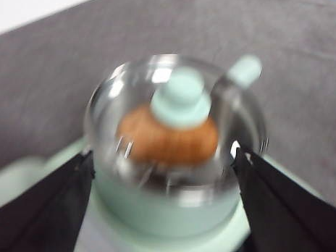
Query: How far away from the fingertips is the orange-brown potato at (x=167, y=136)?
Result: 0.150 m
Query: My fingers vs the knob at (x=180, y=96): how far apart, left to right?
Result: 0.010 m right
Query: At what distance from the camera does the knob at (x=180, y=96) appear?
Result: 0.256 m
